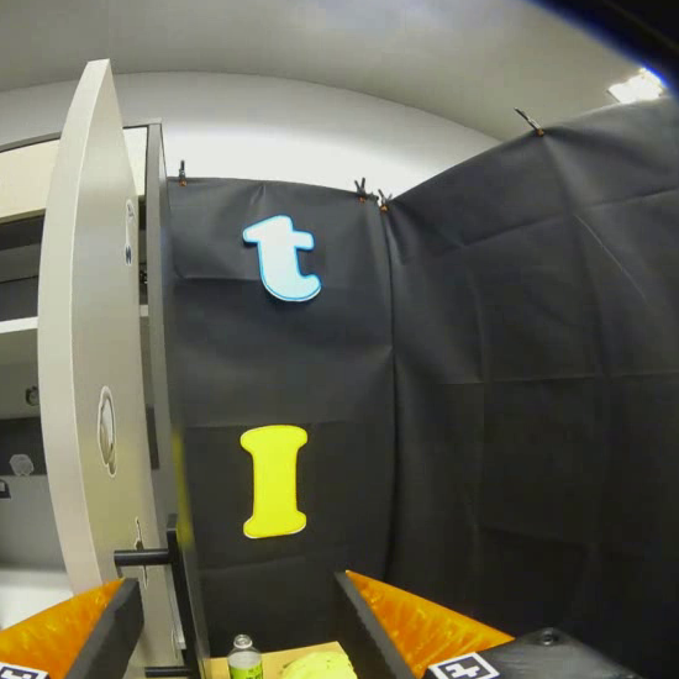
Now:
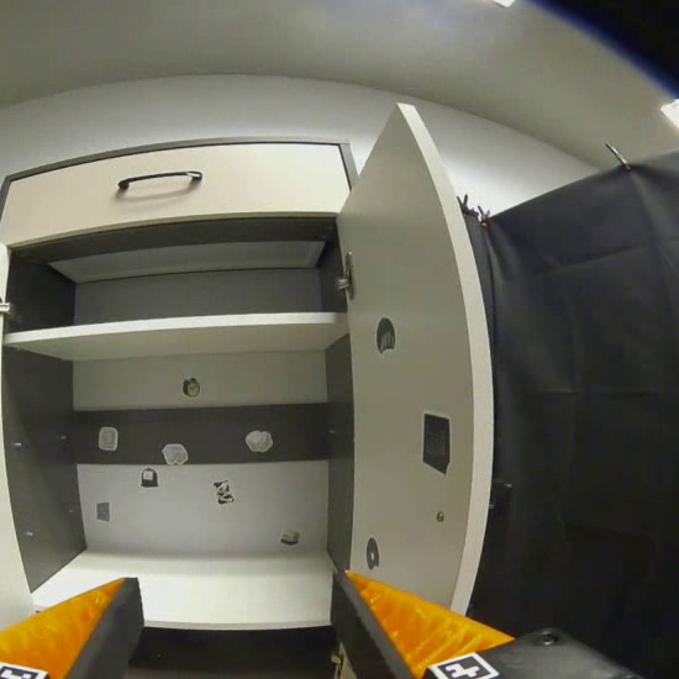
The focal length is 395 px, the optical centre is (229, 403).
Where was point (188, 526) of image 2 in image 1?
[40, 537]
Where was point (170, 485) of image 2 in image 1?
[21, 496]
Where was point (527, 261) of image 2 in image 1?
[428, 242]
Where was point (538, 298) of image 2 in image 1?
[440, 282]
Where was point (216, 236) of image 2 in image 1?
[21, 239]
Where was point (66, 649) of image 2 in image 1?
on the gripper
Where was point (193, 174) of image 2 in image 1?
out of view
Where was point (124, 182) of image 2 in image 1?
out of view
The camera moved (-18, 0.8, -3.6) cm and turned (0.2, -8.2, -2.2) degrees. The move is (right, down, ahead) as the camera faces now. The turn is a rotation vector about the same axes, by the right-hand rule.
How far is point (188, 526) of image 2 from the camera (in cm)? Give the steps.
Match in image 1: (40, 537)
Lens distortion: too large to triangulate
Depth ≈ 70.8 cm
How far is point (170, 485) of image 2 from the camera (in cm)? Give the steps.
Match in image 1: (21, 496)
Lens distortion: too large to triangulate
Depth ≈ 70.8 cm
